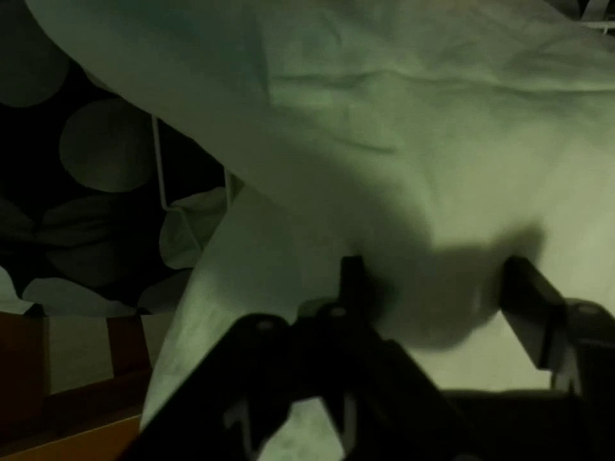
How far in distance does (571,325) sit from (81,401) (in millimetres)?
503

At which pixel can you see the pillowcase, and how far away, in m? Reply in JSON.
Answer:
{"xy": [445, 160], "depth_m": 0.138}

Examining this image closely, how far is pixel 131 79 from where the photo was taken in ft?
0.558

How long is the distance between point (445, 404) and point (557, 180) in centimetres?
10.0

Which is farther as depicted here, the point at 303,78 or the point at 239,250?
the point at 239,250

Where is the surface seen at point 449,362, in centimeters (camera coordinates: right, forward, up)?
(5.2, 16.7, -4.8)

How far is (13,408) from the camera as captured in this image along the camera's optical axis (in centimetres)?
48.3

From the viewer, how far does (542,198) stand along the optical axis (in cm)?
14.8

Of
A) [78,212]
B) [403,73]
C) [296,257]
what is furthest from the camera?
[78,212]

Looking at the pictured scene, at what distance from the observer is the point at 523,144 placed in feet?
0.463

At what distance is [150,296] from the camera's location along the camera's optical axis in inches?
21.50

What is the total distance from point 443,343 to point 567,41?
118 mm

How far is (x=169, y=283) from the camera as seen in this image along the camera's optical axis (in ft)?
1.769

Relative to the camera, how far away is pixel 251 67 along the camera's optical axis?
0.147m

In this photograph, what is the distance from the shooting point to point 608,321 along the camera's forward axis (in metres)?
0.114

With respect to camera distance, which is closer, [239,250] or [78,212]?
[239,250]

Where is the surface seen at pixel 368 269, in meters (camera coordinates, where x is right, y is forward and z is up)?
(0.020, 0.155, -0.013)

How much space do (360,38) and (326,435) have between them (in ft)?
0.486
